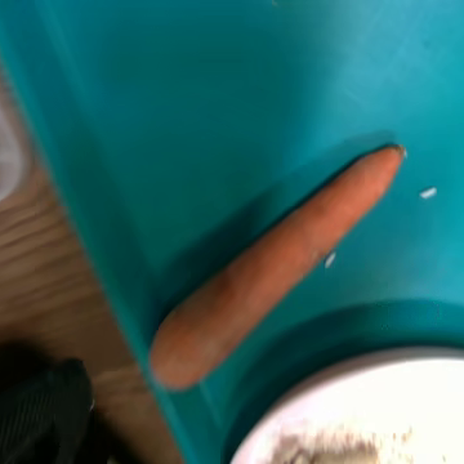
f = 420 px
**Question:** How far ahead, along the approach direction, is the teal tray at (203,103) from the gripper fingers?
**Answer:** approx. 8.7 cm

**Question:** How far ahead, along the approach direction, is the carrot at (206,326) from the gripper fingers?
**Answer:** approx. 5.6 cm

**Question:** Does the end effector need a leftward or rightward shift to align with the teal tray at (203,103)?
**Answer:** left

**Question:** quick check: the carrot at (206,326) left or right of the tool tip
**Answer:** left

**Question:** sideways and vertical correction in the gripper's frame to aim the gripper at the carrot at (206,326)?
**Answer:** 2.8 cm left, then 3.0 cm down

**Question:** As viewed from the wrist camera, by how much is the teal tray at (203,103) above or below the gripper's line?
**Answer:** 4.7 cm up

